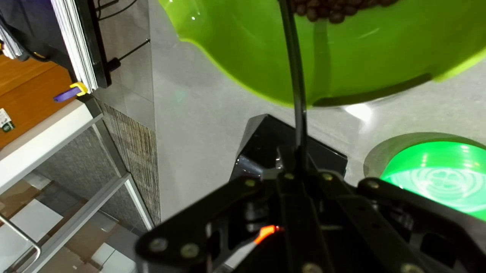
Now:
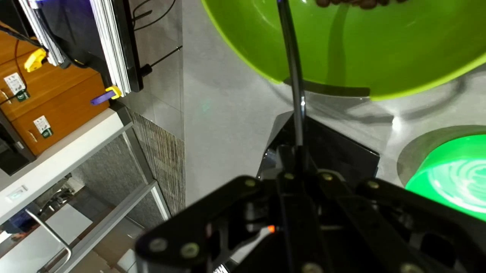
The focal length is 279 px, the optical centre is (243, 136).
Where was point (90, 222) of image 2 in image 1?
[60, 217]
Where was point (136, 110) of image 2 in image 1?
[106, 101]
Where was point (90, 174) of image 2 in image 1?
[59, 167]
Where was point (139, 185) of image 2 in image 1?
[111, 178]
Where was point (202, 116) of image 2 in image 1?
[173, 116]
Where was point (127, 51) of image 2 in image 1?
[91, 46]
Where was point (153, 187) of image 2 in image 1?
[127, 180]
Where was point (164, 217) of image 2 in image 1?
[140, 210]
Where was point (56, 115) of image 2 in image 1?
[17, 108]
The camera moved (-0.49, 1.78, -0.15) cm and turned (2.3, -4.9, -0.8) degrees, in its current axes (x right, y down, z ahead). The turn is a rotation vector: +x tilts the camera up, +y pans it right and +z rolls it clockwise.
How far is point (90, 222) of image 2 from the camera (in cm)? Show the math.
Same point in image 1: (60, 217)
Lens distortion: small
Corrected for the turn = (60, 217) rotated by (-2.3, 4.9, 0.8) degrees = (89, 223)
Disparity in x = 89 - 90 = -1 px, too small to triangulate
Depth by eye: about 419.0 cm
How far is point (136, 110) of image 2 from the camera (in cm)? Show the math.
Same point in image 1: (106, 101)
Lens distortion: small
Corrected for the turn = (106, 101) rotated by (-2.3, 4.9, 0.8) degrees = (135, 112)
Disparity in y = 112 - 110 = 2 px, too small to triangulate
Depth by eye: about 242.6 cm
